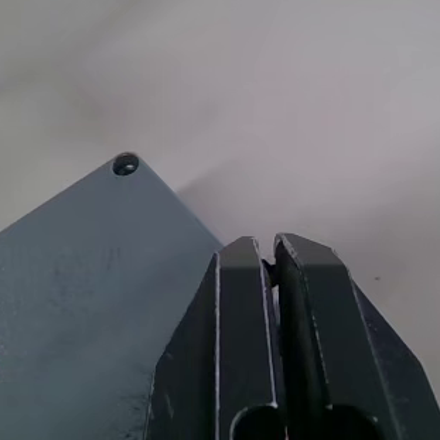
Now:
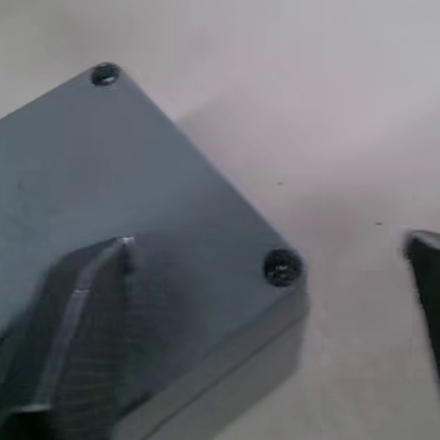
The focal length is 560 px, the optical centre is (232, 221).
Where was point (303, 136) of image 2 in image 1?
[305, 198]
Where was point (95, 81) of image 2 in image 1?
[117, 171]
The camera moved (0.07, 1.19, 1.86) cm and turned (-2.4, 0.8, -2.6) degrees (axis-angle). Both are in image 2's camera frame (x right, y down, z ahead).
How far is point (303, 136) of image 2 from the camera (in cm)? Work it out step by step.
In image 1: (305, 198)
Lens distortion: small
Without the rotation = (305, 198) rotated by (2.4, -0.8, 2.6) degrees = (299, 178)
Parallax in y = 178 − 136 = 42 px
Pixels from centre = 178 − 221 = -43 px
Depth = (focal length × move down − pixels from centre × move ahead) ÷ parallax = (560 × 1.19 − (-43) × 1.86) ÷ 42 = (666.4 − (-79.98)) ÷ 42 = 746.38 ÷ 42 = 17.8 cm
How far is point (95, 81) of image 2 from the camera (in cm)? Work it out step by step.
In image 1: (117, 171)
Lens distortion: small
Without the rotation = (117, 171) rotated by (2.4, -0.8, 2.6) degrees = (111, 142)
Parallax in y = 142 − 81 = 61 px
Pixels from centre = 142 − 221 = -79 px
Depth = (focal length × move down − pixels from centre × move ahead) ÷ parallax = (560 × 1.19 − (-79) × 1.86) ÷ 61 = (666.4 − (-146.94)) ÷ 61 = 813.34 ÷ 61 = 13.3 cm
